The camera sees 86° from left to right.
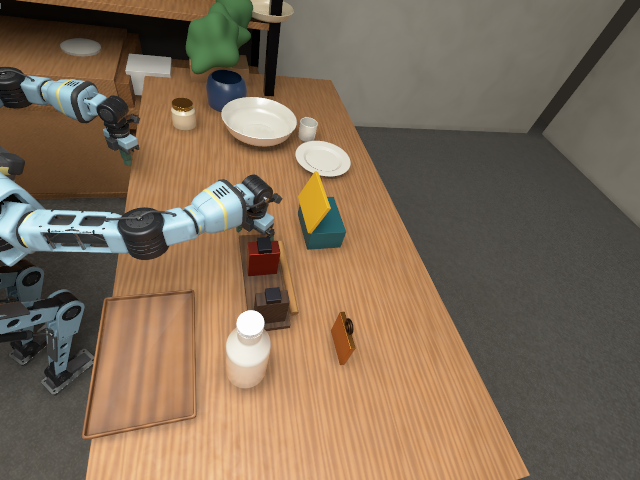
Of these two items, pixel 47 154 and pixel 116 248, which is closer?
pixel 116 248

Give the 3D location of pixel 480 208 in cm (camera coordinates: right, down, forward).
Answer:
(133.6, -26.2, 286.6)

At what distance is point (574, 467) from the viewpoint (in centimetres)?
168.2

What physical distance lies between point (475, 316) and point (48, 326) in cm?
217.2

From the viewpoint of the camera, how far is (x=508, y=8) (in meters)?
2.77

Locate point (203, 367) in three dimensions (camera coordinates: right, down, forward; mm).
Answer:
(-312, 341, 922)

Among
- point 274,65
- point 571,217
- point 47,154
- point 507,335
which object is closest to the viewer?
point 274,65

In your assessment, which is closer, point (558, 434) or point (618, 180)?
point (558, 434)

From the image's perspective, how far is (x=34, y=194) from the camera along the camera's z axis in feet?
6.67

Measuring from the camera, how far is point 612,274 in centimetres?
265.5

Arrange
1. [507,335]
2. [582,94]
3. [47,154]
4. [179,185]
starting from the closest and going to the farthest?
[179,185], [47,154], [507,335], [582,94]

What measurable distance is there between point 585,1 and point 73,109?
3.83m

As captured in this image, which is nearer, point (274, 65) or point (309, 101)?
point (274, 65)

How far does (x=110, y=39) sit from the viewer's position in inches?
74.94

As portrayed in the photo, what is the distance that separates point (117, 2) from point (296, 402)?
172.0 cm

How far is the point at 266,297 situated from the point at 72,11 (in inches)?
83.07

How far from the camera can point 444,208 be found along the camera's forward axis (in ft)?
9.10

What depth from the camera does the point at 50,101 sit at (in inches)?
42.72

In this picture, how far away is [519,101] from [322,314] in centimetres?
360.4

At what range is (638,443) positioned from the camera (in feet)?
5.98

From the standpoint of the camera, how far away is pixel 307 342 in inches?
40.27

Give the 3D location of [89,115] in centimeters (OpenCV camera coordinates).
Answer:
(-74.3, -40.1, 111.0)

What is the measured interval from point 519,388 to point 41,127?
9.447 feet
